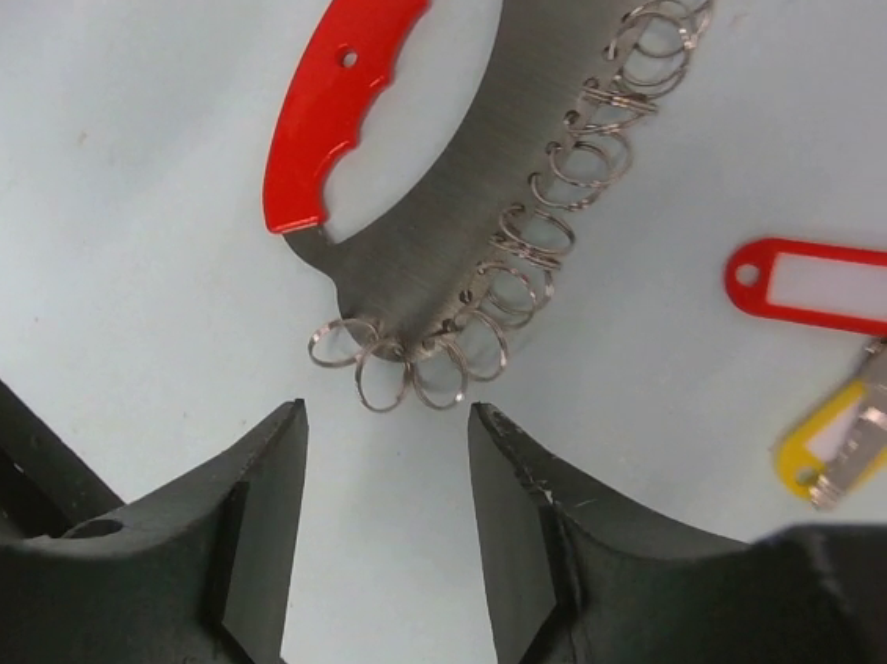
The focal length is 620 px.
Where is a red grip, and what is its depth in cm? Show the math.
Location: (347, 62)
Edge pixels: (295, 72), (369, 107)
Size in pixels = sqrt((369 - 295)**2 + (107 - 72)**2) = 82 px
Actual size ~ 2.7 cm
Distance = focal length * actual size / size in pixels = 620 * 2.7 / 82 = 20.4 cm
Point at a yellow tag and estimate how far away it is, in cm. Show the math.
Location: (818, 437)
Edge pixels: (786, 484), (852, 382)
Size in pixels = sqrt((852 - 786)**2 + (484 - 382)**2) = 121 px
Actual size ~ 3.3 cm
Distance = focal length * actual size / size in pixels = 620 * 3.3 / 121 = 16.9 cm
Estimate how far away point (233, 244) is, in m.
0.208
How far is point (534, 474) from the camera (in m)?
0.097
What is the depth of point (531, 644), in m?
0.086
